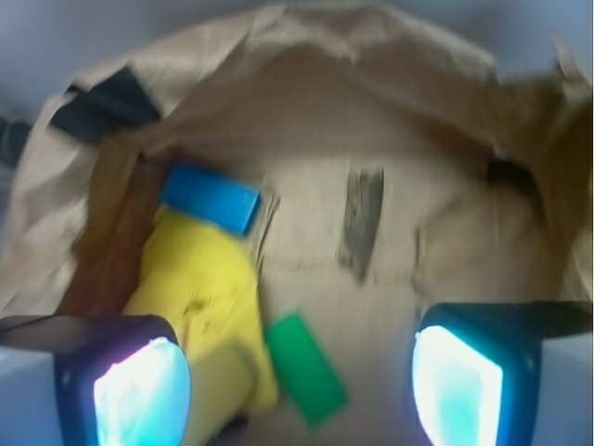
Prompt: Which lies at a shorter distance from the camera: the paper bag located at [371, 55] or the yellow cloth located at [195, 289]?
Response: the paper bag

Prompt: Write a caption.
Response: A gripper reaches over colourful items lying on crumpled brown paper.

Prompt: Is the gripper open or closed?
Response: The gripper is open, with a wide gap between its fingers.

Prompt: How far does the camera sit from the spot at pixel [388, 322], in m?
Response: 0.192 m

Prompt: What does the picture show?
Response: A blurry view past two glowing gripper fingers shows crumpled brown paper with a blue block, a green block, a soft-looking yellow item and some dark pieces.

Prompt: Give the 3D distance separating the paper bag located at [371, 55] and the yellow cloth located at [195, 289]. Use m.
Response: 0.157 m

